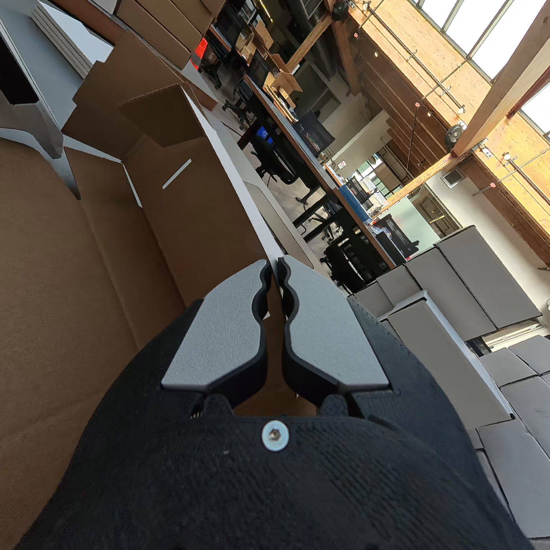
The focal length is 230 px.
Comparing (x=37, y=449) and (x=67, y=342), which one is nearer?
(x=37, y=449)

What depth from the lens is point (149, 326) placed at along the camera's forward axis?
0.590 feet

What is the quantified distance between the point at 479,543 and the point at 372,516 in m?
0.02

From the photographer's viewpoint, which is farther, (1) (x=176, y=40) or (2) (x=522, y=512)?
(1) (x=176, y=40)

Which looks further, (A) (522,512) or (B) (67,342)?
(A) (522,512)

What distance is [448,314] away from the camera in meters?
0.38

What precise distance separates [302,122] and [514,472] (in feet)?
9.72

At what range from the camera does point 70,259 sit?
0.541 feet

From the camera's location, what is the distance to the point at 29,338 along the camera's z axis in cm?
12.7

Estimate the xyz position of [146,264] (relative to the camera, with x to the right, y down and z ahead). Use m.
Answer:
(-0.116, -0.009, 0.209)

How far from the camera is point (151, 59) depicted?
0.17 metres

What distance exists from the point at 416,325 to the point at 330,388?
292mm

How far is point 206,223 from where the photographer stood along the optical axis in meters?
0.19

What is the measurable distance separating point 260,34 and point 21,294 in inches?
240.36

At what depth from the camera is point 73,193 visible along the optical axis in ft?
0.65

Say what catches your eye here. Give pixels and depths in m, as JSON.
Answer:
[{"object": "upright brown side wall", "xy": [202, 214], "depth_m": 0.189}, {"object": "box floor", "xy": [59, 297], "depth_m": 0.147}]

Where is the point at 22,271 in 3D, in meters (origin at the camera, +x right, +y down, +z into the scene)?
(-0.155, -0.002, 0.141)

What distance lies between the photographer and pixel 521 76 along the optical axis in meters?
2.63
